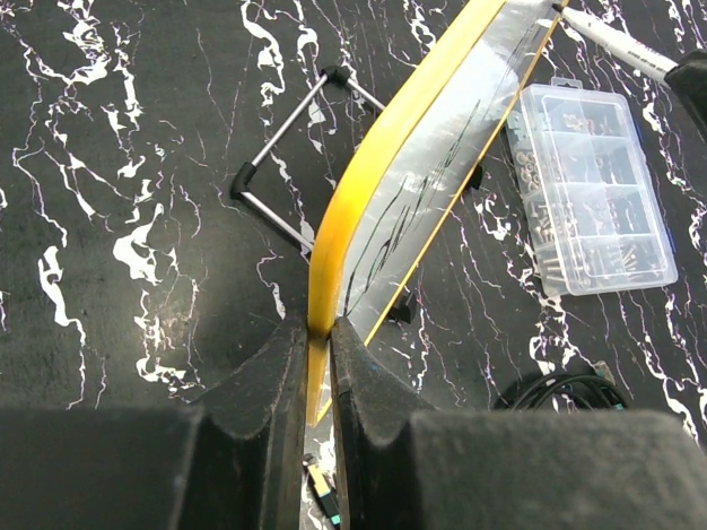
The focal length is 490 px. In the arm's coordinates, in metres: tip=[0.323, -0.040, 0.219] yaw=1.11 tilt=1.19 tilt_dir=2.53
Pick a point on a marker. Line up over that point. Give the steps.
Marker: at (628, 50)
Where the gripper would land: (209, 367)
Gap right in the picture ≈ 0.166 m
Gap up in the picture ≈ 0.151 m
Picture right, in the arm's axes = (cos(yaw), sin(yaw)) = (cos(1.11), sin(1.11)) = (0.445, 0.896)
Picture up, in the arm's axes = (-sin(yaw), cos(yaw)) = (-0.896, 0.445)
Move = gap right * picture right + gap up * picture up = 0.166 * (0.445, 0.896) + 0.151 * (-0.896, 0.445) = (-0.061, 0.216) m
Target = tip + move = (0.323, -0.040) + (-0.061, 0.216) = (0.262, 0.176) m
Distance to move = sqrt((-0.061)^2 + 0.216^2) = 0.224 m
Lined up before the move (within 0.02 m)? 0.224 >= 0.02, so no
